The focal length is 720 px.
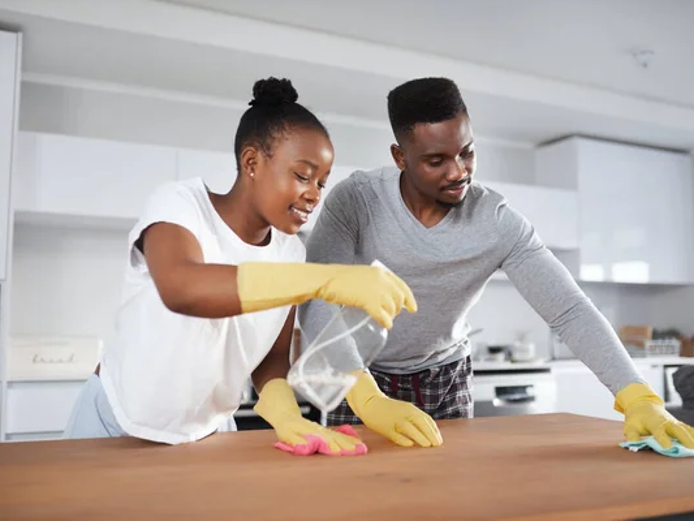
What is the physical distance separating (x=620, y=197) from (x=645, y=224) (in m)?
0.31

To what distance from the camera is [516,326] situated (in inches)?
198

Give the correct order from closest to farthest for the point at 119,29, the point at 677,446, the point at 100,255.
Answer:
the point at 677,446 < the point at 119,29 < the point at 100,255

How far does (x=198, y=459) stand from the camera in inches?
43.1

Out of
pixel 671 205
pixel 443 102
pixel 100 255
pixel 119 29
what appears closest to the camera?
pixel 443 102

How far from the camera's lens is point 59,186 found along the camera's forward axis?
343 cm

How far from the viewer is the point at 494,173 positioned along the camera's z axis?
5096 mm

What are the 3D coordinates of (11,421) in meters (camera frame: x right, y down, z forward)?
(-1.46, 0.70, 3.16)

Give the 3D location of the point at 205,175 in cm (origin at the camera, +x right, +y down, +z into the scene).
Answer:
(-74, -45, 379)

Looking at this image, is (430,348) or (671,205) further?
(671,205)

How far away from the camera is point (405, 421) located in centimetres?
127

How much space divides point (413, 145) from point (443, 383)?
0.61 metres

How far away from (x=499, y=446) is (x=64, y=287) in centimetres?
316

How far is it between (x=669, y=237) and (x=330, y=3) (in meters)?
3.28

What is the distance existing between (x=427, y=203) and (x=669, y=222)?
4.16 m

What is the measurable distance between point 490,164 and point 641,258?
126 cm

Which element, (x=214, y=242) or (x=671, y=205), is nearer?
(x=214, y=242)

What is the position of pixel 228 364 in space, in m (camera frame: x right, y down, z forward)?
(-0.21, 0.18, 1.29)

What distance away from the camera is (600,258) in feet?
16.1

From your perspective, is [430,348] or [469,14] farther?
[469,14]

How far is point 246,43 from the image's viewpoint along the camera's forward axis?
3.51 meters

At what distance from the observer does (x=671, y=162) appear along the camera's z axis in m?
5.34

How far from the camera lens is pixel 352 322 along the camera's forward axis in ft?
3.64
